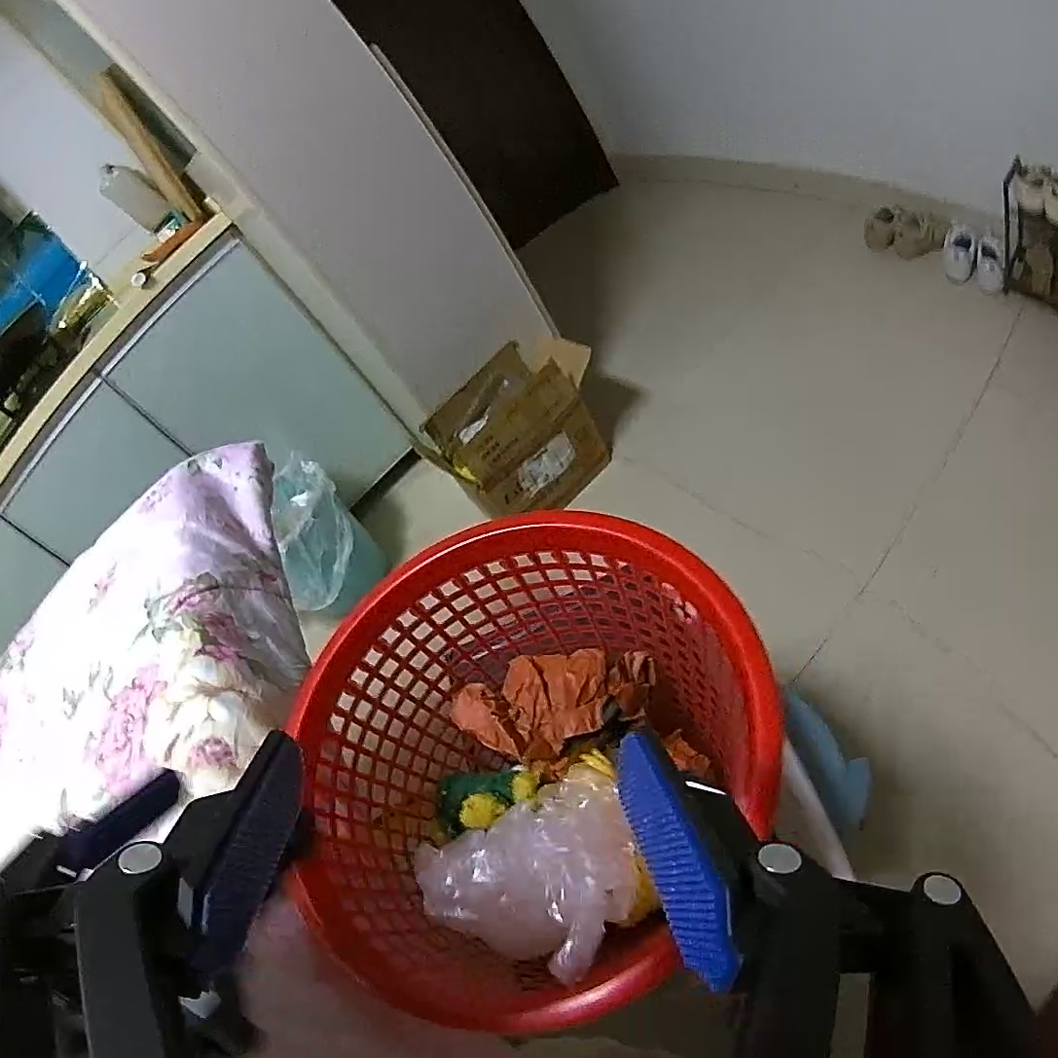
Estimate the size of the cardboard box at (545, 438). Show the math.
True size ≈ 29.9 cm
Opposite edges: (478, 371), (588, 482)
Size in pixels = √((588 - 478)² + (482 - 371)²) = 156 px
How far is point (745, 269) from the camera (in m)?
1.249
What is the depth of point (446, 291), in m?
0.963
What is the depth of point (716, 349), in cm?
116.0
